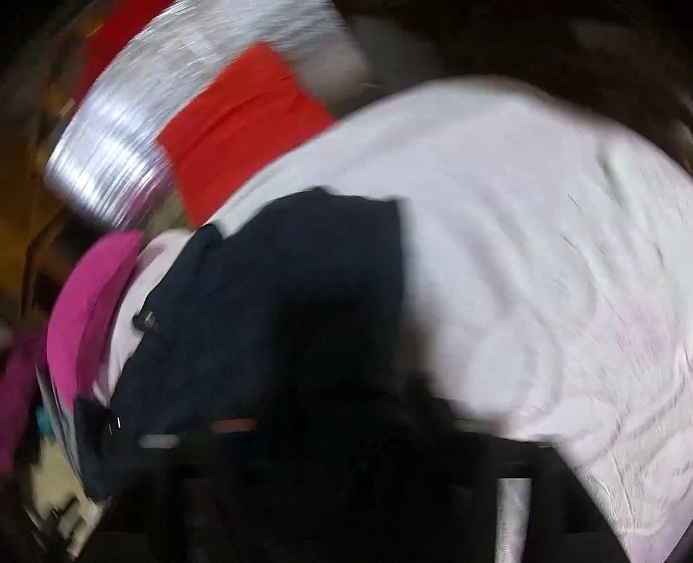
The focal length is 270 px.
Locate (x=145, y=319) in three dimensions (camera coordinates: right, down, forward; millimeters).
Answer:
(-232, 17, 235)

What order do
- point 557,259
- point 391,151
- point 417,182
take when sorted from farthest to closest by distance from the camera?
1. point 391,151
2. point 417,182
3. point 557,259

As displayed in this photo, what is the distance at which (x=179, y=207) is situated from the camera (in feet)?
2.257

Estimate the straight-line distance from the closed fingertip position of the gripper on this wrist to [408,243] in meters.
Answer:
0.087

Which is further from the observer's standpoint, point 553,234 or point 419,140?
point 419,140

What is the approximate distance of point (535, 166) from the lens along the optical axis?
0.133m

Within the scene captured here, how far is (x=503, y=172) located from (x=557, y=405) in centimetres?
14.9

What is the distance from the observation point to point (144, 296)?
0.364 metres

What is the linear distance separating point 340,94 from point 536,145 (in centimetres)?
59.7

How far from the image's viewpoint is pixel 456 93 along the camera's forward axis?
0.237 meters

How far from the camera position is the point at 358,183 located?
217 mm

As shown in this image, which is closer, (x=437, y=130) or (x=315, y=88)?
(x=437, y=130)

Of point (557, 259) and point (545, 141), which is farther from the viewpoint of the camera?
point (545, 141)

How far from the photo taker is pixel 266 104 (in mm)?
401

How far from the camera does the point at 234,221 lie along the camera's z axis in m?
0.330

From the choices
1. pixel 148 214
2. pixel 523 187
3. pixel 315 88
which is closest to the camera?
pixel 523 187

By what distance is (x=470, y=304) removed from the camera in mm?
123

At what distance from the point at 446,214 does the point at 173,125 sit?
2.304 ft

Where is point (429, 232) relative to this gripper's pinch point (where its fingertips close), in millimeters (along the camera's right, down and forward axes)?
(47, -80, 26)

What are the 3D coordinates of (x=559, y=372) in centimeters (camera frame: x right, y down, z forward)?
(9.1, 3.0, 8.7)

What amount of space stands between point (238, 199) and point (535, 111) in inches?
16.50

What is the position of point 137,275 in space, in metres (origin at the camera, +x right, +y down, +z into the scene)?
(-0.405, -0.054, 0.383)

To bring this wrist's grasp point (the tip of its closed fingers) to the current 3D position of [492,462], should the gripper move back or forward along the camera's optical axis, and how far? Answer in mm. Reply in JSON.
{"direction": "back", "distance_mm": 65}

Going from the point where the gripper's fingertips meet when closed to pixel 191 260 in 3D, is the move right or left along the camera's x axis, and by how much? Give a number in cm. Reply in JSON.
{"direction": "left", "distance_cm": 16.5}

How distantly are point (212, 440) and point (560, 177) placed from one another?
0.759 feet

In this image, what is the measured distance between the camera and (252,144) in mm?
419

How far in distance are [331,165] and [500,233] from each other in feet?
0.683
